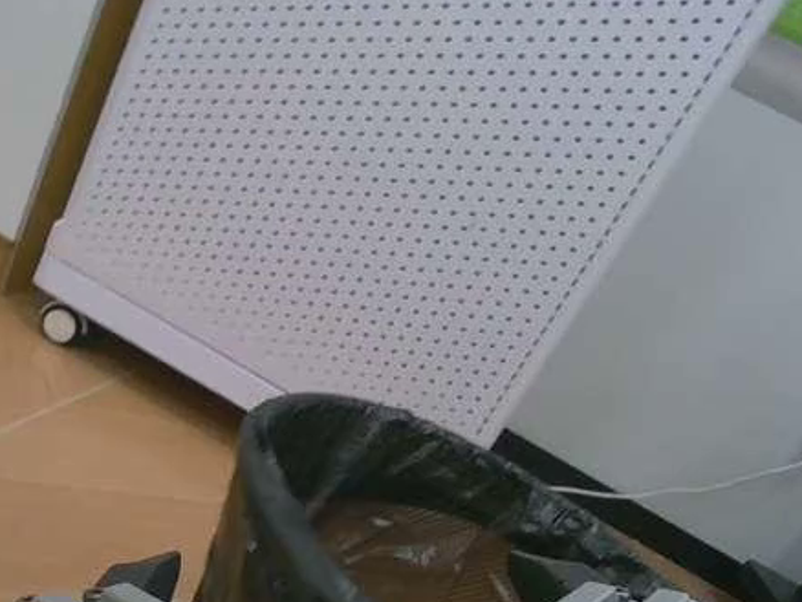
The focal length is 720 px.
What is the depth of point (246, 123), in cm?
74.4
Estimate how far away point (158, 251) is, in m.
0.80
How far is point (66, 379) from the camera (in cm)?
81.1
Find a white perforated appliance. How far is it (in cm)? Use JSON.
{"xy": [368, 167], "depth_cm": 72.5}
